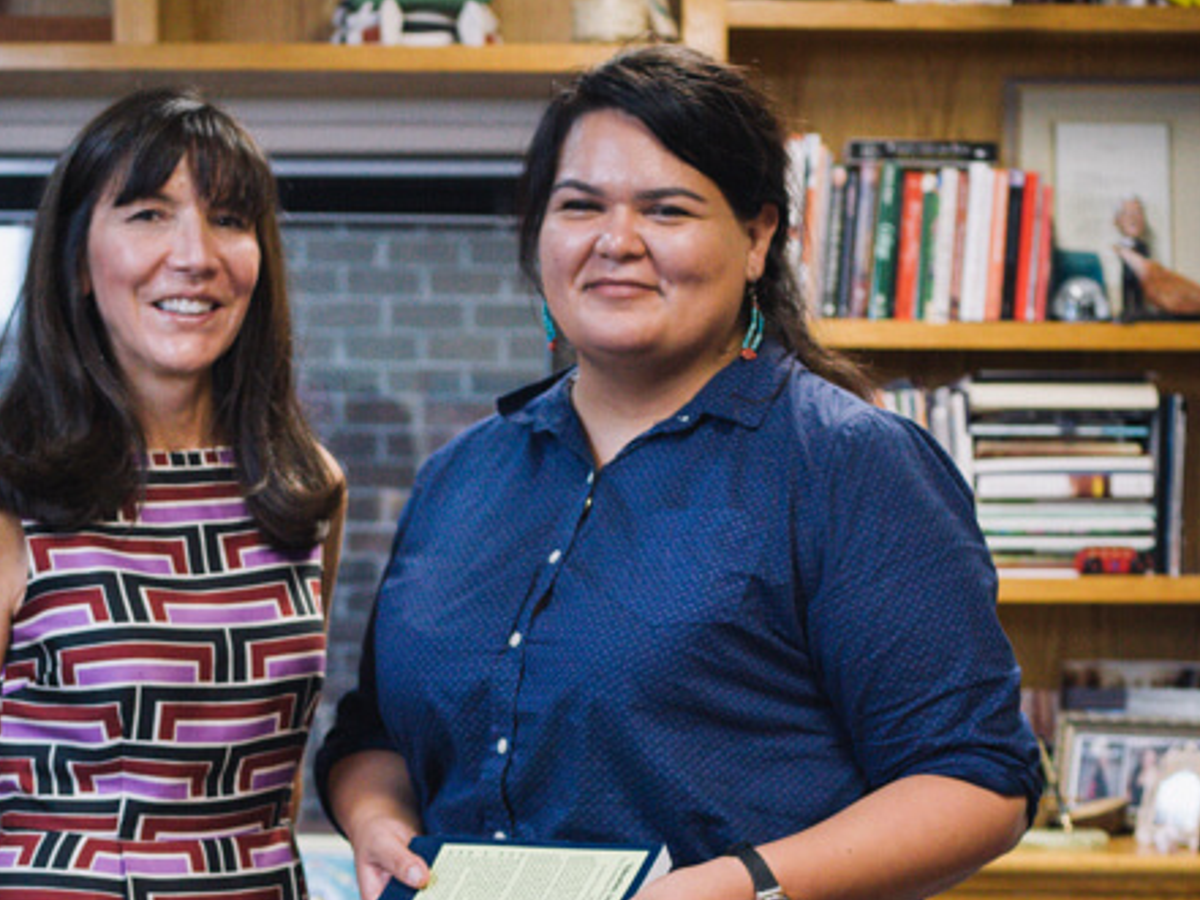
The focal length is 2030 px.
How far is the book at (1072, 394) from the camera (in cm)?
297.9
